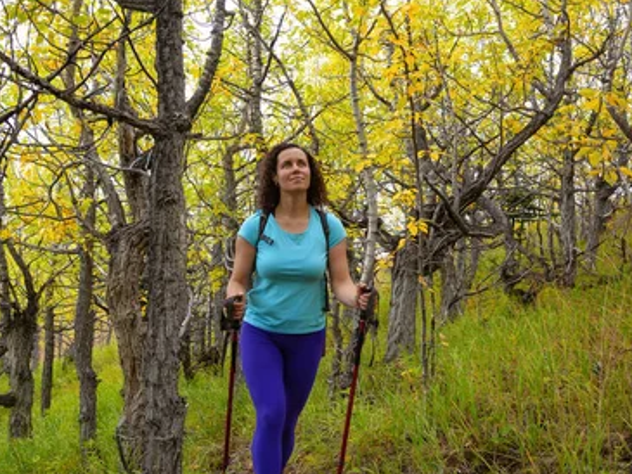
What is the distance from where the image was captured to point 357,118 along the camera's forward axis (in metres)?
5.71

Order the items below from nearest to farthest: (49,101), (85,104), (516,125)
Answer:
(85,104) → (49,101) → (516,125)

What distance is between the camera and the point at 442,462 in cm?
349

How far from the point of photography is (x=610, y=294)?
18.5ft

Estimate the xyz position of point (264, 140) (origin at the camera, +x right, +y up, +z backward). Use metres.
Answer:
(-0.66, 1.21, -7.42)

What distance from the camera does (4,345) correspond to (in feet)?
31.5

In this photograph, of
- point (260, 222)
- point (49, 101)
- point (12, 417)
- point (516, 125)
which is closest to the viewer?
point (260, 222)

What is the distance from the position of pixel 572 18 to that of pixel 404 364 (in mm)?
4111

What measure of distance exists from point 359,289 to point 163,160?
138 centimetres

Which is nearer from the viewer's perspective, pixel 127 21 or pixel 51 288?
pixel 127 21

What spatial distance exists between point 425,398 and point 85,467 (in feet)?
13.2

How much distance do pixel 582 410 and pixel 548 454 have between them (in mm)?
322

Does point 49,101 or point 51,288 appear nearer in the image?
point 49,101

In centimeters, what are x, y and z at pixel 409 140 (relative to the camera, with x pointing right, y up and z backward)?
(106, 109, -680)

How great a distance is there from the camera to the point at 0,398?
7981 millimetres

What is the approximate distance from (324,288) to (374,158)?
2.20 meters

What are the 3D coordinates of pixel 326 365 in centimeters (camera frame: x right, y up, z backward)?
(14, -182, -822)

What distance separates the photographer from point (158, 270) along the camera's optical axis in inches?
119

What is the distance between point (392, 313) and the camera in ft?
24.2

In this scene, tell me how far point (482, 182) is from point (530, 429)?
3.20 metres

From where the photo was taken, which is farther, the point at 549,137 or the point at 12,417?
the point at 12,417

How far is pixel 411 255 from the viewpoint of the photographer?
651 centimetres

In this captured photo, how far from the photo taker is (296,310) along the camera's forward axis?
3.43 meters
